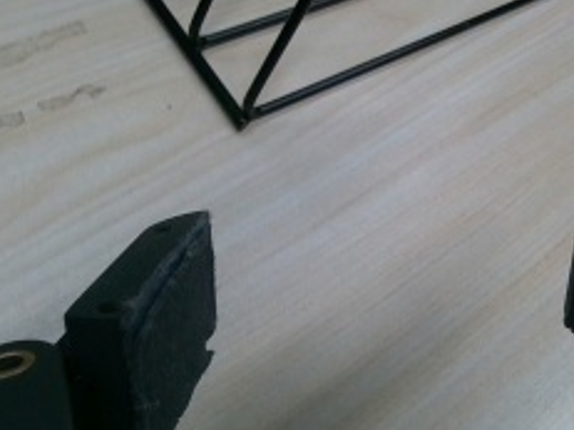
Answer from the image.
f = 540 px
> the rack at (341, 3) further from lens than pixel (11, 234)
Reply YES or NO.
YES
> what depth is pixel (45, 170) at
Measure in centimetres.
15.7 cm
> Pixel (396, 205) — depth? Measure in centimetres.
16.1 cm
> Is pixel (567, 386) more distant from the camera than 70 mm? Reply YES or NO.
YES
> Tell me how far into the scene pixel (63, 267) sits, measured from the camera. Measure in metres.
0.144 m
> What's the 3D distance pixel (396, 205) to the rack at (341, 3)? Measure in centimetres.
8.7 cm
